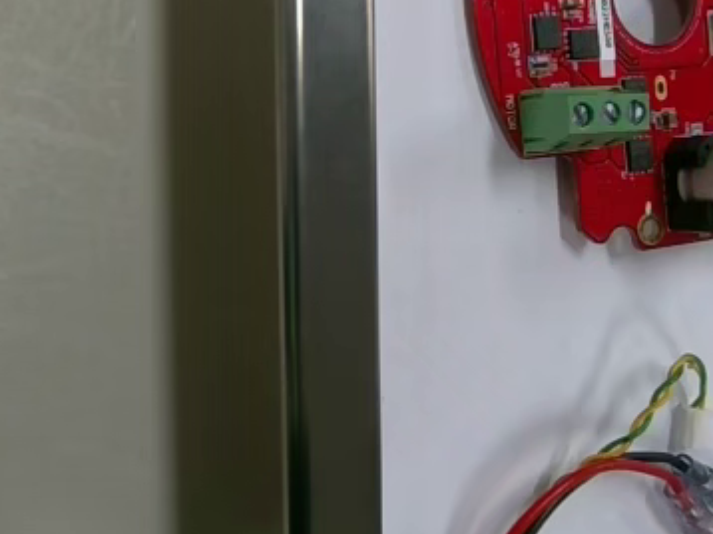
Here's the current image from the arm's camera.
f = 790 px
What would a ruler say the green terminal block is, lengthwise?
0.021 m
What's the 3D distance the red circuit board at (686, 88) to the green terminal block at (562, 118)?
0.033 m
Depth to the red circuit board, please.
0.145 m
Guess how far the green terminal block is from the lens.
0.129 m
